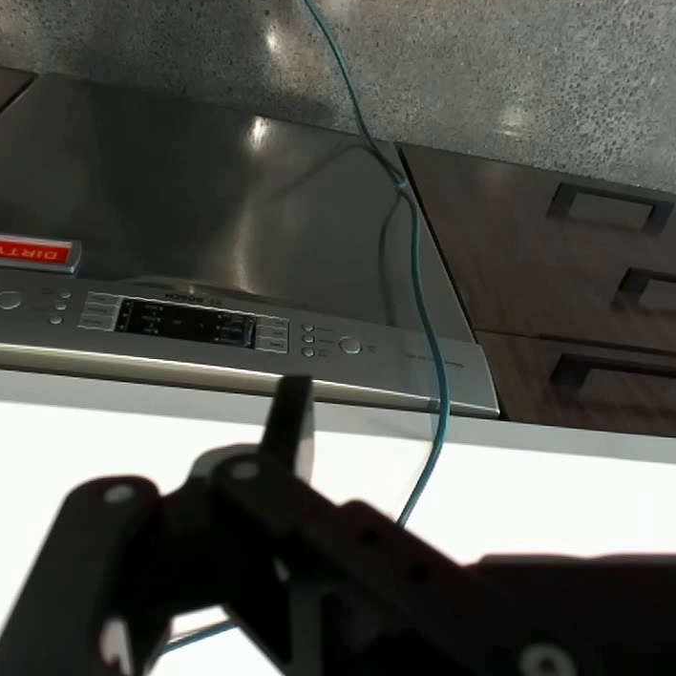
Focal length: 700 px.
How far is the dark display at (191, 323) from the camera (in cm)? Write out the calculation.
Physical size: about 11.6 cm
Edges: (120, 314), (252, 331)
Apparent size = sqrt((252 - 120)^2 + (331 - 314)^2) = 133 px
Depth = focal length * physical size / apparent size = 700 * 11.6 / 133 = 61.1 cm
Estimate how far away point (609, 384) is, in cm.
75.0
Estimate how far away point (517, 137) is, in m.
1.343
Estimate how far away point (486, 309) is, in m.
0.822
